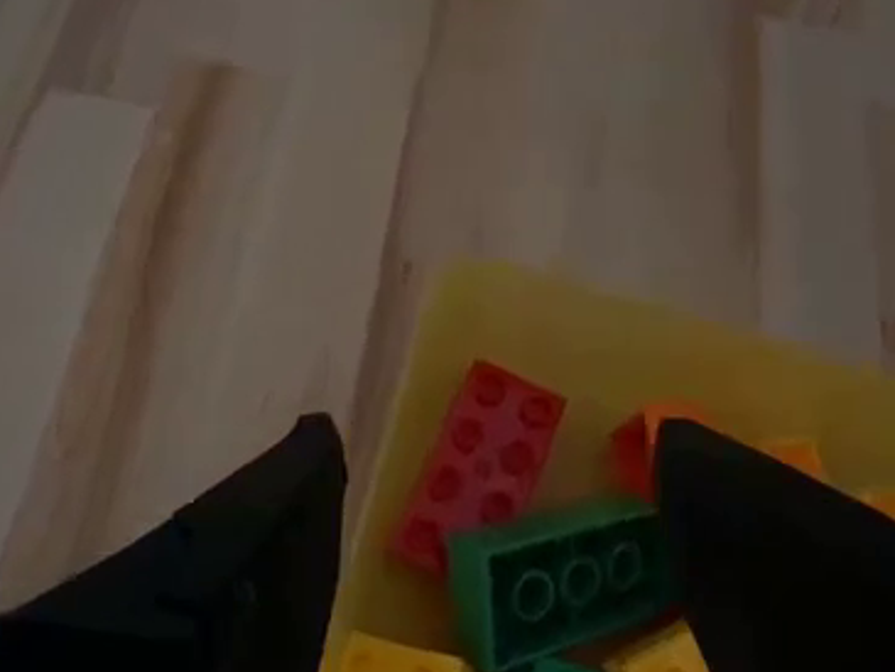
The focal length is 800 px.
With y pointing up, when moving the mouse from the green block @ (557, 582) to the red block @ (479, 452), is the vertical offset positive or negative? positive
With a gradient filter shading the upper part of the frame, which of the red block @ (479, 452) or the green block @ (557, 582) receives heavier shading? the red block
